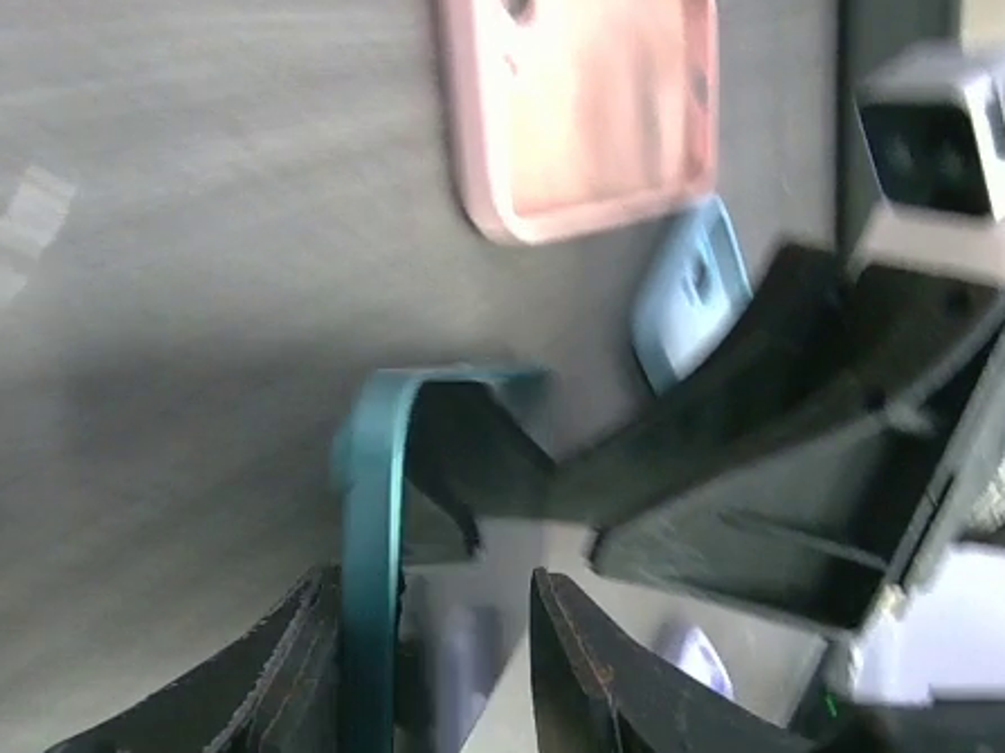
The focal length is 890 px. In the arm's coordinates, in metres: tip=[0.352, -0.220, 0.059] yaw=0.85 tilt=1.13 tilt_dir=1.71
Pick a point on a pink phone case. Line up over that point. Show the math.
Pink phone case: pixel (581, 30)
Going straight down, the gripper lands at: (249, 546)
Error right in the picture ~ 0.127 m
Error up in the picture ~ 0.134 m
Picture right, in the arm's axes = (cos(yaw), sin(yaw)) = (cos(0.85), sin(0.85)) = (0.660, 0.751)
Picture up, in the arm's axes = (-sin(yaw), cos(yaw)) = (-0.751, 0.660)
Move = error right * picture right + error up * picture up = 0.127 * (0.660, 0.751) + 0.134 * (-0.751, 0.660) = (-0.017, 0.184) m
Target = tip + move = (0.352, -0.220) + (-0.017, 0.184) = (0.335, -0.036) m
Length of the move = sqrt((-0.017)**2 + 0.184**2) = 0.185 m
Lined up already (within 0.02 m)? 0.185 >= 0.02, so no
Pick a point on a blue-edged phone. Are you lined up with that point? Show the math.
Blue-edged phone: pixel (695, 293)
Going straight down, the gripper lands at: (249, 546)
Error right in the picture ~ 0.232 m
Error up in the picture ~ 0.065 m
Picture right, in the arm's axes = (cos(yaw), sin(yaw)) = (cos(0.85), sin(0.85)) = (0.660, 0.751)
Picture up, in the arm's axes = (-sin(yaw), cos(yaw)) = (-0.751, 0.660)
Move = error right * picture right + error up * picture up = 0.232 * (0.660, 0.751) + 0.065 * (-0.751, 0.660) = (0.104, 0.217) m
Target = tip + move = (0.352, -0.220) + (0.104, 0.217) = (0.456, -0.003) m
Length of the move = sqrt(0.104**2 + 0.217**2) = 0.241 m
Lined up (within 0.02 m)? 0.241 >= 0.02, so no
